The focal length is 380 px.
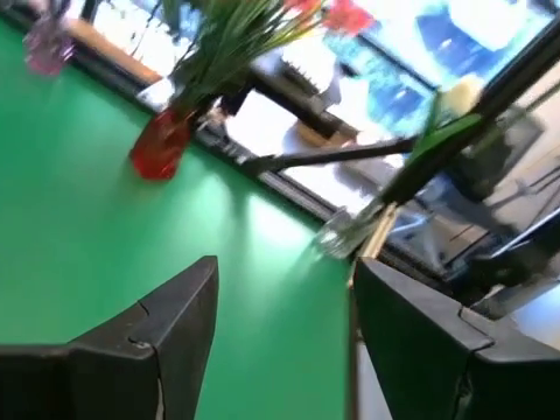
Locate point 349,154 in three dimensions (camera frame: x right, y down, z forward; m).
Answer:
(0.107, -0.087, 0.605)

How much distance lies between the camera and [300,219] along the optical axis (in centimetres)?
65.6

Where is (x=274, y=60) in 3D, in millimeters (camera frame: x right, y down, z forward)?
(-16, -388, 980)

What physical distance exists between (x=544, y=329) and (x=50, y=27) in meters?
3.466

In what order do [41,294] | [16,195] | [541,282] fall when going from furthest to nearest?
[541,282], [16,195], [41,294]

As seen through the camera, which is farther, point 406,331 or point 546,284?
point 546,284

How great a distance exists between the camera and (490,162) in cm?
261.1

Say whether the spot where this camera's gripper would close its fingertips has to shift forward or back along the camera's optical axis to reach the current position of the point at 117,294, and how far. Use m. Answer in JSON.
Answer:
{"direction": "forward", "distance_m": 0.254}

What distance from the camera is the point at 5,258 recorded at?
0.323 m

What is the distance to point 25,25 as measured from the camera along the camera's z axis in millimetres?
574

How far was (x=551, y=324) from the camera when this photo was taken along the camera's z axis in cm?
286.0

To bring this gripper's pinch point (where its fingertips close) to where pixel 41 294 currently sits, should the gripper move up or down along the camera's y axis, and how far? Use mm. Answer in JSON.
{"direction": "down", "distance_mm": 56}

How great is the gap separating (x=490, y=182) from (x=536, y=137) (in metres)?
0.496

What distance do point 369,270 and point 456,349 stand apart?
38mm

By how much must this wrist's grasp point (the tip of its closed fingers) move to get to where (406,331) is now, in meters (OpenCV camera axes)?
(0.025, 0.005, -0.031)

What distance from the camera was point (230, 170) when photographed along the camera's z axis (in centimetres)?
63.7

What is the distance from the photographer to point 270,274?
0.513 metres

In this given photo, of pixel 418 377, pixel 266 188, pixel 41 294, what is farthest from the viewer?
pixel 266 188

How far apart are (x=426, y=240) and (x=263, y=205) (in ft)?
8.540

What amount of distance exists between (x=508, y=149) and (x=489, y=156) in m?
0.166

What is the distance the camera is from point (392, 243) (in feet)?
2.418

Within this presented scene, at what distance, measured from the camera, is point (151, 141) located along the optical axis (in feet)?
1.590

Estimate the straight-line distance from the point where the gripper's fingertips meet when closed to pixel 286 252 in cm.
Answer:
46.1

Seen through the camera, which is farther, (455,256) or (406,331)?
(455,256)

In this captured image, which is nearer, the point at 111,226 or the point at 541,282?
the point at 111,226

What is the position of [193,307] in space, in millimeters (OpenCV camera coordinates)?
(-18, 20, 78)

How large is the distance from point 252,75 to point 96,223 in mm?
613
